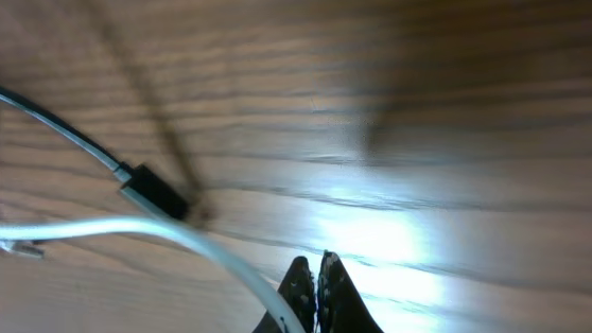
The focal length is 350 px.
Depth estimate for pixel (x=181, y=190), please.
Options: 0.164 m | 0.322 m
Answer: 0.164 m
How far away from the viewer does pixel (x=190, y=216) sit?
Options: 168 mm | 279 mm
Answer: 168 mm
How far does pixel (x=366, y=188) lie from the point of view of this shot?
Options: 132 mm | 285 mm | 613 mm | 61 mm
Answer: 132 mm
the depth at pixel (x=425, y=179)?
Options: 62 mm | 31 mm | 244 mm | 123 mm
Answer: 123 mm
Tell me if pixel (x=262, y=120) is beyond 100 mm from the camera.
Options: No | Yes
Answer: Yes
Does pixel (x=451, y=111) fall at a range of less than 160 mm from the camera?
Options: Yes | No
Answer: Yes
